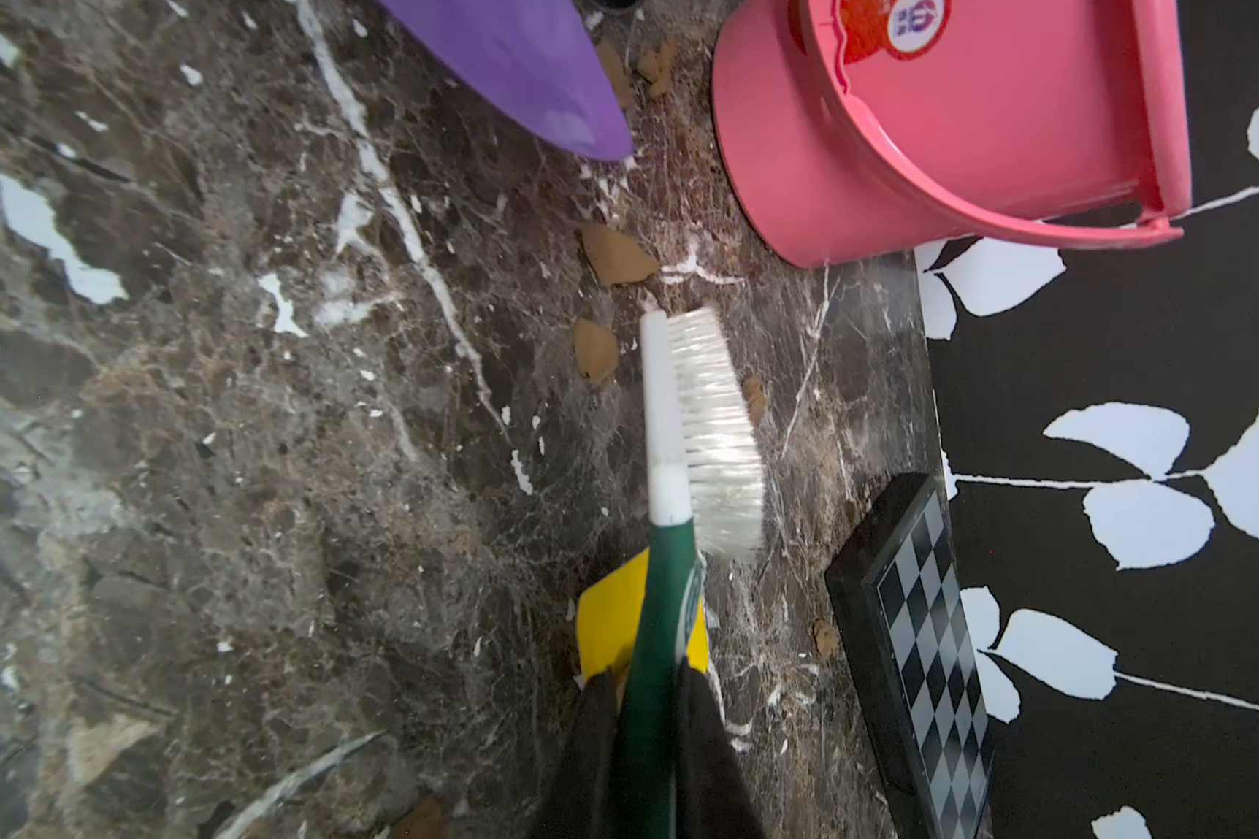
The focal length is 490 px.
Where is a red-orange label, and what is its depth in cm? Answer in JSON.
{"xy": [894, 6], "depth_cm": 19.8}
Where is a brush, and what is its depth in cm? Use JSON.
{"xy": [705, 457], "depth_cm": 12.1}
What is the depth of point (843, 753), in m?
0.338
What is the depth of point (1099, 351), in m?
0.434
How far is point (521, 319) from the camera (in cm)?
19.8
